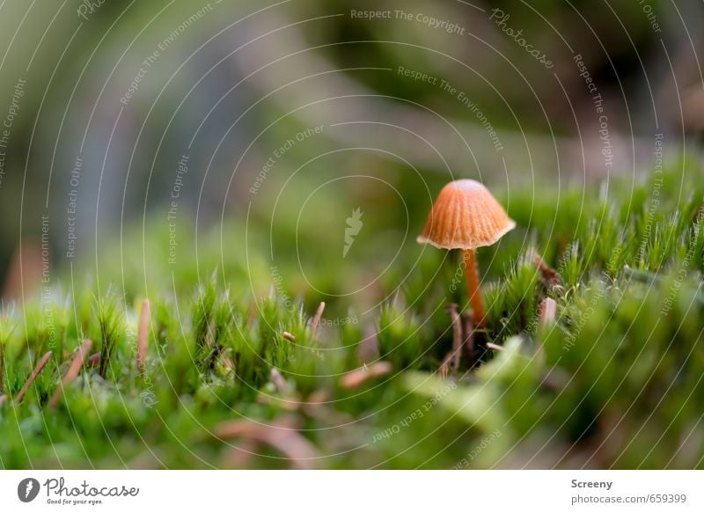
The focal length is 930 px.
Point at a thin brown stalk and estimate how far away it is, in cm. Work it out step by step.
Pixel: (274, 439)
Edges: (222, 423), (319, 456)
Apparent size = √((319 − 222)² + (456 − 423)²) = 102 px
Physical size ≈ 1.3 cm
Depth = focal length × physical size / apparent size = 930 × 1.3 / 102 = 11.9 cm
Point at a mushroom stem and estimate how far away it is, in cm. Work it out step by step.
Pixel: (473, 287)
Edges: (467, 249), (480, 327)
Apparent size = √((480 − 467)² + (327 − 249)²) = 79 px
Physical size ≈ 1.1 cm
Depth = focal length × physical size / apparent size = 930 × 1.1 / 79 = 12.9 cm
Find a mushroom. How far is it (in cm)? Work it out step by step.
Pixel: (467, 229)
Edges: (460, 179), (478, 326)
Apparent size = √((478 − 460)² + (326 − 179)²) = 148 px
Physical size ≈ 1.9 cm
Depth = focal length × physical size / apparent size = 930 × 1.9 / 148 = 11.9 cm
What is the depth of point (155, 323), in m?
0.128
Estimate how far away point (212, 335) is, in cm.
12.3
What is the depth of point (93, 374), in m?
0.122
